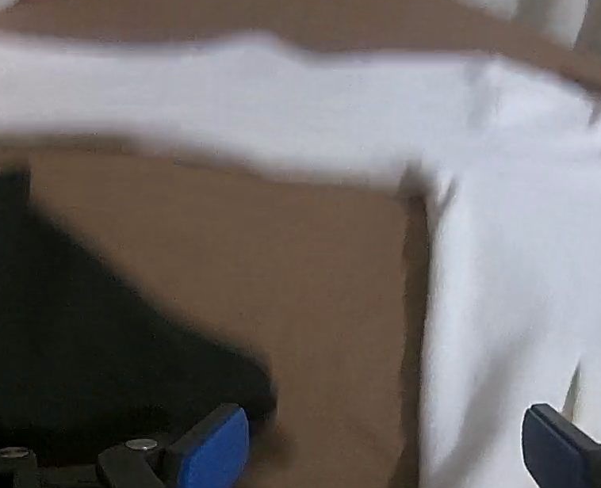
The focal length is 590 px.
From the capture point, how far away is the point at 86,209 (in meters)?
0.296

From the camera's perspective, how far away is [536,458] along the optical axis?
121 mm

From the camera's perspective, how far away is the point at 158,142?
1.144ft

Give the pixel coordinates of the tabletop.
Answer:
[245,279]

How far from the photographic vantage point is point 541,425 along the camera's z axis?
0.122 m

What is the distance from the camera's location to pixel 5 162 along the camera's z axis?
0.327 m
